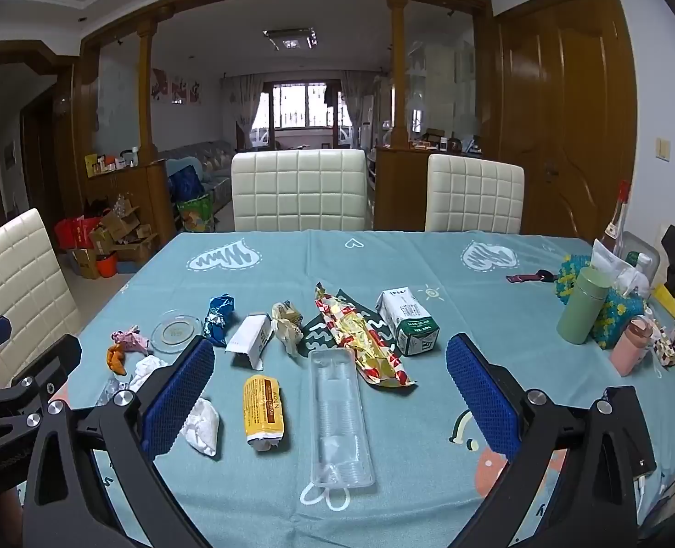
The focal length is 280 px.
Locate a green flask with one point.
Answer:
(581, 304)

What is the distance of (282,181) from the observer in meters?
0.770

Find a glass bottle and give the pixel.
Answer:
(618, 224)

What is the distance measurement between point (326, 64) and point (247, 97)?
164.8 cm

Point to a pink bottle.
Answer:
(634, 348)

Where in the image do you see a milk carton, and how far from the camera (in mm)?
(407, 321), 351 mm

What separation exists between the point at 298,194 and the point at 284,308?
50.5cm

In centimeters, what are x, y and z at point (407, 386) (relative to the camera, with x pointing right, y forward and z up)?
(8.3, 30.6, -13.2)

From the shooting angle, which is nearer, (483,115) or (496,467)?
(496,467)

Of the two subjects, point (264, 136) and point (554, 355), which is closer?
point (554, 355)

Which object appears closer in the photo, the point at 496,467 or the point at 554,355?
the point at 496,467

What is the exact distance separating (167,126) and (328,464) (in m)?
4.368

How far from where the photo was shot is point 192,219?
8.078ft

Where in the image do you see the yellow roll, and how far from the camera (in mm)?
(264, 410), 248 mm

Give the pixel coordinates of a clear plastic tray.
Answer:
(340, 422)

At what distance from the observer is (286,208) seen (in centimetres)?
79.7

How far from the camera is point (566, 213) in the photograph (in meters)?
1.144

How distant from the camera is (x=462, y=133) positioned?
2106 millimetres

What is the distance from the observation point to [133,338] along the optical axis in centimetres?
31.5

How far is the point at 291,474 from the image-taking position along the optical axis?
8.28 inches

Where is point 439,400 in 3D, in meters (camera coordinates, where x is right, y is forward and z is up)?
(0.116, 0.285, -0.145)

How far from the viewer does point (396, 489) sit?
7.75 inches

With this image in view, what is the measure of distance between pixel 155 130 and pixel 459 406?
13.657 ft
